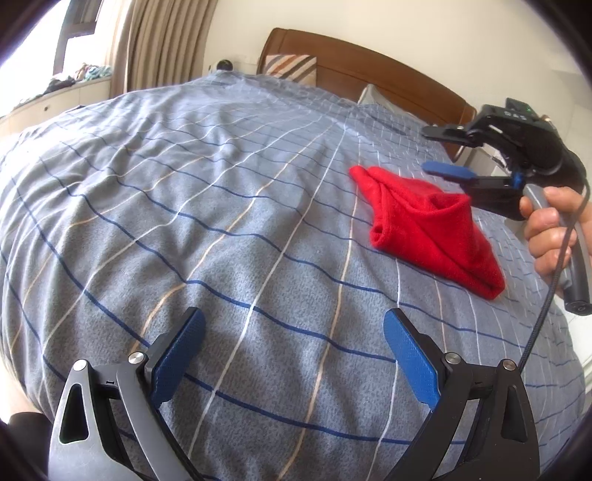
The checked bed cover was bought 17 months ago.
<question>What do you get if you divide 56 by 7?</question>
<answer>8</answer>
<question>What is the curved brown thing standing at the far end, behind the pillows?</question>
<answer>It is a headboard.</answer>
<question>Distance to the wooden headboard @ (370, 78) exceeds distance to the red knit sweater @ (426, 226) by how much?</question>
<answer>roughly 1.083 metres</answer>
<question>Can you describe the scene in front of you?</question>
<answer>I'm looking across a bed with a blue-grey checked cover, and a crumpled piece of red fabric is lying on it. On the right, a hand is holding a black gripper device, and at the far end there are pillows against a wooden headboard. A curtain hangs at the back left.</answer>
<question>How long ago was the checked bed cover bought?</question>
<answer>17 months ago</answer>
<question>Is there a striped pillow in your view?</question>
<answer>Yes, there is a striped pillow at the far end of the bed.</answer>
